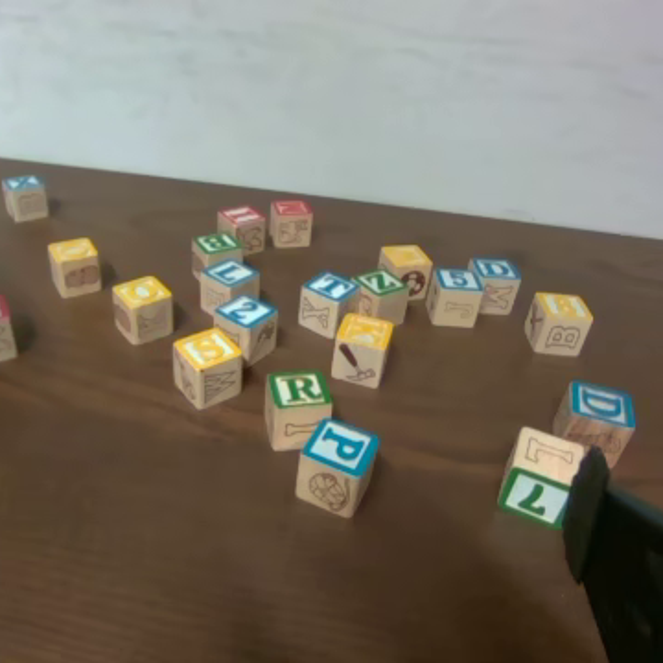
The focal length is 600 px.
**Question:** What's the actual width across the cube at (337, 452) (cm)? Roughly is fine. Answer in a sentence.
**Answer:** From the image, the width of the cube at (337, 452) is estimated at 3 centimetres.

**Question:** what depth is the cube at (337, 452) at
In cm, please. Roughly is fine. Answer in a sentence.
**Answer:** The cube at (337, 452) is at a depth of 28 centimetres.

